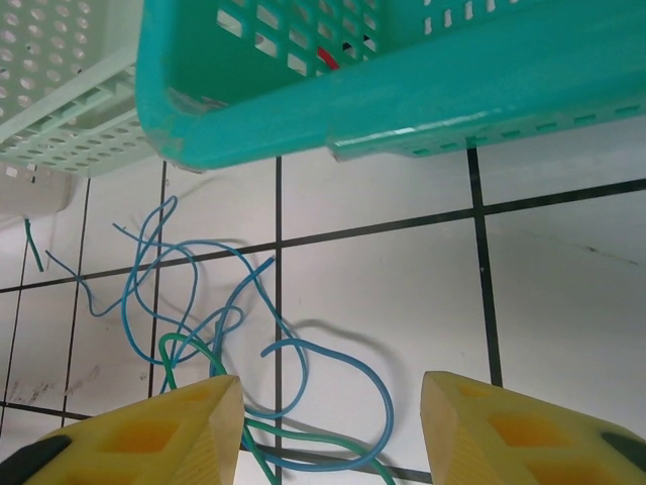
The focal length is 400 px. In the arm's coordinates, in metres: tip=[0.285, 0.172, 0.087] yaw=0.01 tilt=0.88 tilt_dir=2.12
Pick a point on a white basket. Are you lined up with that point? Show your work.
White basket: at (68, 51)
Spot straight below the gripper: (435, 375)
Gap right in the picture ≈ -0.268 m
Gap up in the picture ≈ 0.251 m
Picture right, in the arm's axes = (cos(yaw), sin(yaw)) = (cos(0.01), sin(0.01)) = (1.000, 0.010)
Picture up, in the arm's axes = (-sin(yaw), cos(yaw)) = (-0.010, 1.000)
Move = gap right · picture right + gap up · picture up = -0.268 · (1.000, 0.010) + 0.251 · (-0.010, 1.000) = (-0.271, 0.248) m
Goal = tip + move = (0.285, 0.172) + (-0.271, 0.248) = (0.014, 0.420) m
Distance to move = √((-0.271)² + 0.248²) = 0.367 m
Lined up (within 0.02 m)? 0.367 ≥ 0.02, so no
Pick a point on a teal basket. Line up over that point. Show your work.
Teal basket: at (240, 85)
Spot straight below the gripper: (435, 375)
Gap right in the picture ≈ -0.023 m
Gap up in the picture ≈ 0.087 m
Picture right, in the arm's axes = (cos(yaw), sin(yaw)) = (cos(0.01), sin(0.01)) = (1.000, 0.010)
Picture up, in the arm's axes = (-sin(yaw), cos(yaw)) = (-0.010, 1.000)
Move = gap right · picture right + gap up · picture up = -0.023 · (1.000, 0.010) + 0.087 · (-0.010, 1.000) = (-0.024, 0.087) m
Goal = tip + move = (0.285, 0.172) + (-0.024, 0.087) = (0.261, 0.259) m
Distance to move = √((-0.024)² + 0.087²) = 0.090 m
Lined up before the move (within 0.02 m)? 0.090 ≥ 0.02, so no
